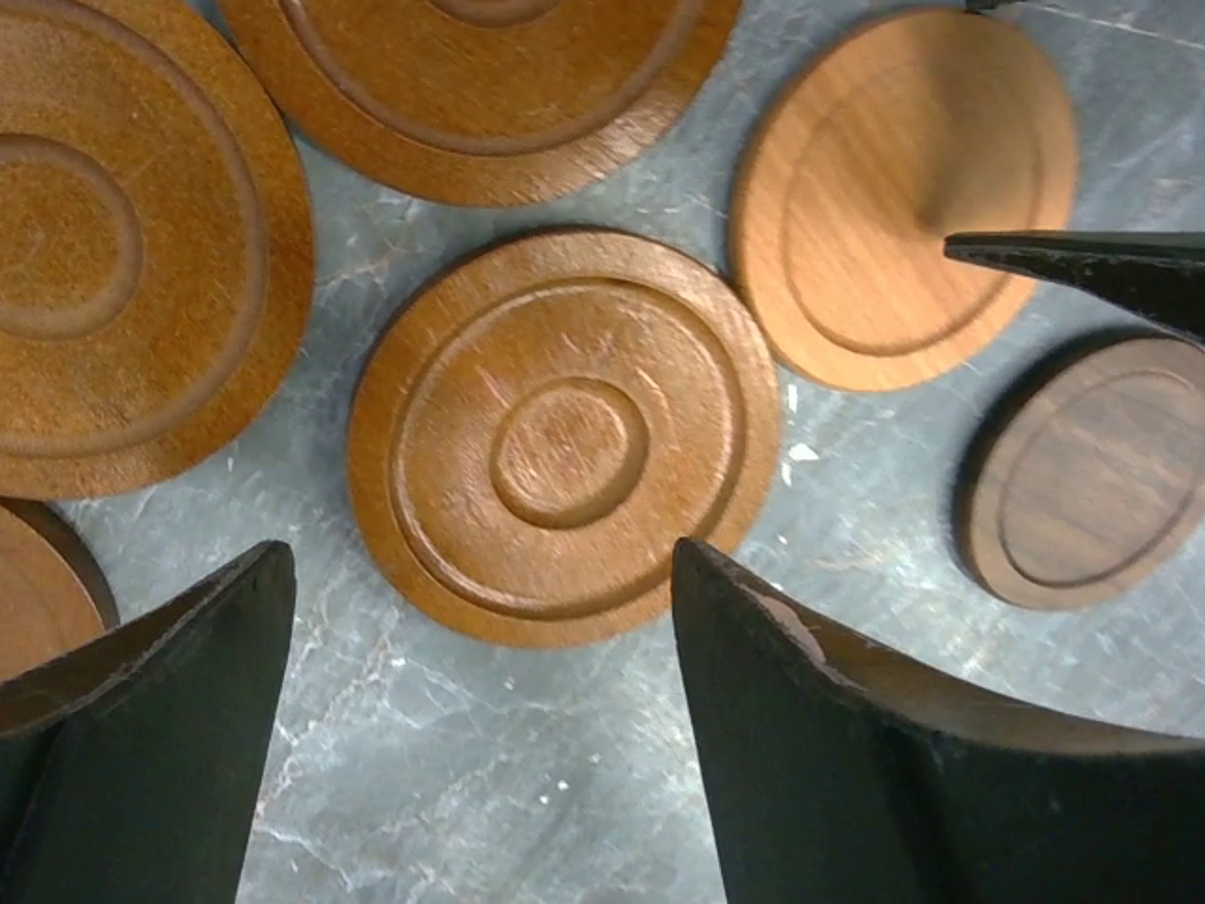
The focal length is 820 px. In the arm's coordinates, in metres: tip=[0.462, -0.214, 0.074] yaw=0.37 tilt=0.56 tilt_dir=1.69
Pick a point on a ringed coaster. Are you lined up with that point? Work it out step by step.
Ringed coaster: pixel (563, 434)
Spot straight below the gripper: (446, 458)
Error right in the picture ~ 0.029 m
Error up in the picture ~ 0.004 m
Picture right, in the arm's axes = (cos(yaw), sin(yaw)) = (cos(0.37), sin(0.37)) = (0.932, 0.362)
Picture up, in the arm's axes = (-sin(yaw), cos(yaw)) = (-0.362, 0.932)
Move = error right * picture right + error up * picture up = 0.029 * (0.932, 0.362) + 0.004 * (-0.362, 0.932) = (0.026, 0.014) m
Target = tip + move = (0.462, -0.214) + (0.026, 0.014) = (0.488, -0.200) m
Distance to move = sqrt(0.026**2 + 0.014**2) = 0.030 m
Lined up (within 0.02 m)? 0.030 >= 0.02, so no
